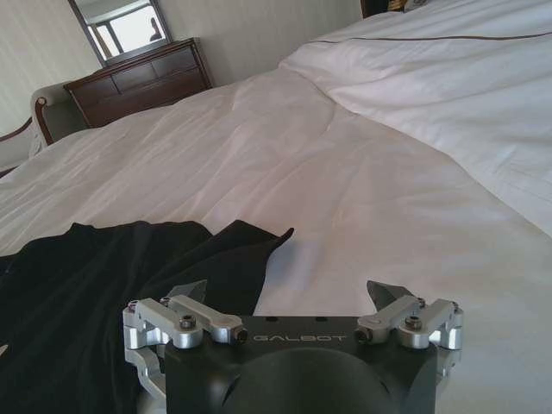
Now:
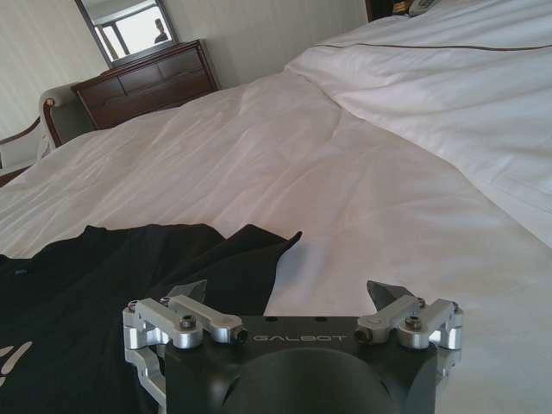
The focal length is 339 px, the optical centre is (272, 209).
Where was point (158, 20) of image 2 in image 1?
[153, 19]
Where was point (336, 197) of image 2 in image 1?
[330, 192]
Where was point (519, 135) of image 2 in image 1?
[522, 124]
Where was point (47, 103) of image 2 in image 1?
[38, 102]
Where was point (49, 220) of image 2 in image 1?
[34, 219]
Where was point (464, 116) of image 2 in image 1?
[463, 107]
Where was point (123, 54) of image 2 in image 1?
[117, 53]
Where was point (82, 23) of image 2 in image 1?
[75, 23]
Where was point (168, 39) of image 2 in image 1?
[162, 37]
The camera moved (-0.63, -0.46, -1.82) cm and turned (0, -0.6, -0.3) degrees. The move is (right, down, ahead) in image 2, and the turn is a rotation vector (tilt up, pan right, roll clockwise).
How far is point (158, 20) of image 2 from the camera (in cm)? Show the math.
Match in image 1: (153, 19)
Lens distortion: small
With the camera's turn undone = (153, 19) rotated by (0, 0.6, 0.3) degrees = (158, 19)
Shift in y = 19 - 20 = -1 px, too small to triangulate
Depth ≈ 299.3 cm
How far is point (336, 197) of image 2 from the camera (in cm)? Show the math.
Match in image 1: (330, 192)
Lens distortion: small
With the camera's turn undone = (330, 192) rotated by (0, 0.6, 0.3) degrees = (334, 192)
Shift in y = 192 - 197 = -5 px, too small to triangulate
Depth ≈ 39.7 cm
